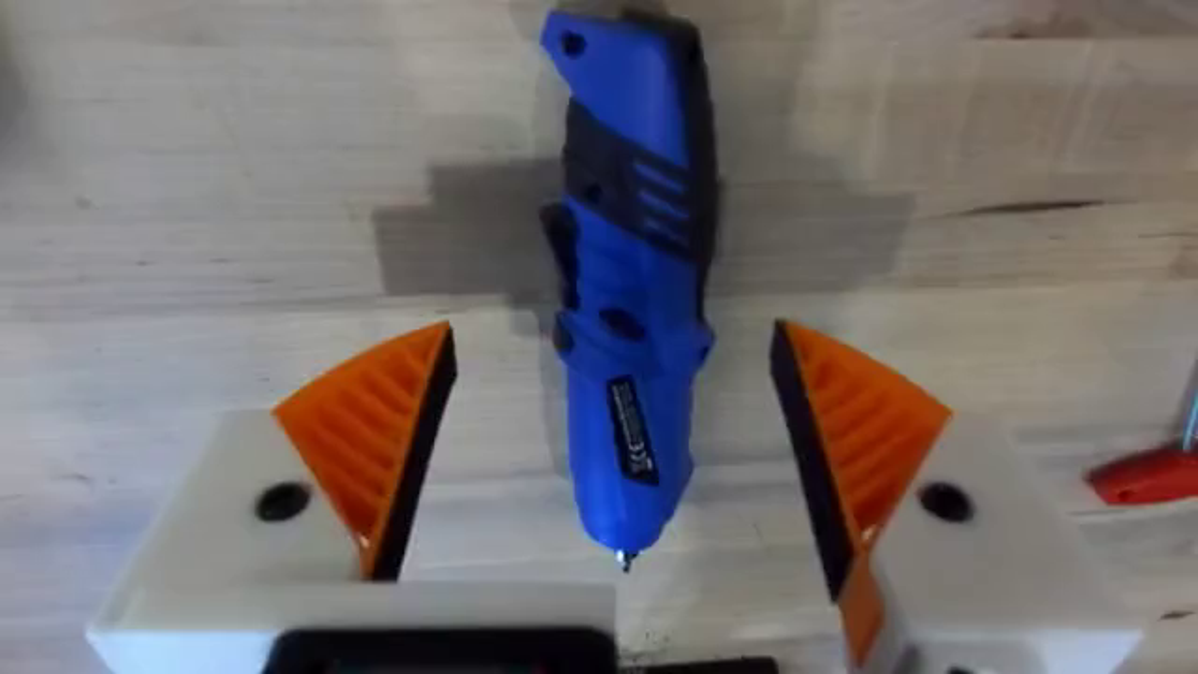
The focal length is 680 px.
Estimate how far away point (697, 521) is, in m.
0.328
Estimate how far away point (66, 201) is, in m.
0.220
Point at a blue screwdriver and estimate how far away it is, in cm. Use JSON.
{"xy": [629, 225], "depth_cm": 20.2}
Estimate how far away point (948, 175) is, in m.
0.242
